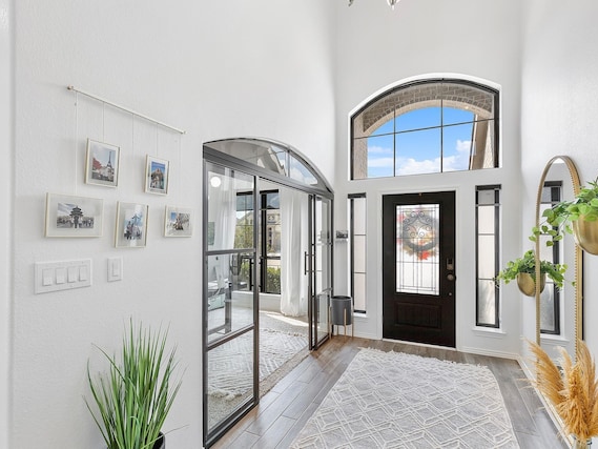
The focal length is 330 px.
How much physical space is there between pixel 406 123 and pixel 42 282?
15.4 ft

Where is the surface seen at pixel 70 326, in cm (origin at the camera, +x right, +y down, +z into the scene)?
(-103, 46, 146)

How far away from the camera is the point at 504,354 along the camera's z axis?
4215 mm

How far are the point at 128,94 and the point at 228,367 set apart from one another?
2096 millimetres

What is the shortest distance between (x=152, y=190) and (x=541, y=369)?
8.28 feet

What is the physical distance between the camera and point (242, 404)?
9.09 feet

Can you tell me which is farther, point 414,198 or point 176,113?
point 414,198

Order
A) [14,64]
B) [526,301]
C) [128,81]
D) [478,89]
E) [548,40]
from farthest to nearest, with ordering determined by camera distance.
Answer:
[478,89] → [526,301] → [548,40] → [128,81] → [14,64]

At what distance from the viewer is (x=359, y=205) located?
199 inches

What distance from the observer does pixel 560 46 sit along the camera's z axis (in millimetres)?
2728

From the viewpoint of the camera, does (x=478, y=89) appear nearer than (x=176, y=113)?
No

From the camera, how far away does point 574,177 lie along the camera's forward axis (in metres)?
2.38

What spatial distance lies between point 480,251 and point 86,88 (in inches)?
179

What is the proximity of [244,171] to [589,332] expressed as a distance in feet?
8.68

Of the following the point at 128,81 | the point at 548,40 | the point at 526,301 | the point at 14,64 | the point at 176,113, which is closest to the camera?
the point at 14,64

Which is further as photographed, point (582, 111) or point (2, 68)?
point (582, 111)

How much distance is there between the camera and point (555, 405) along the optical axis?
6.43 feet

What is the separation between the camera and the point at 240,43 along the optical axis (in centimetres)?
273

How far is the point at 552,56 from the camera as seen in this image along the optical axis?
295cm

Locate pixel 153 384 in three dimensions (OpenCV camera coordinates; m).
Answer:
(-0.72, 0.79, 1.61)

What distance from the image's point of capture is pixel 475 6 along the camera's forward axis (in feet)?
14.7

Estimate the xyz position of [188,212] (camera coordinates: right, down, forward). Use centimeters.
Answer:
(-73, -8, 216)

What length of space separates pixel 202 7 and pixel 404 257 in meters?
3.81
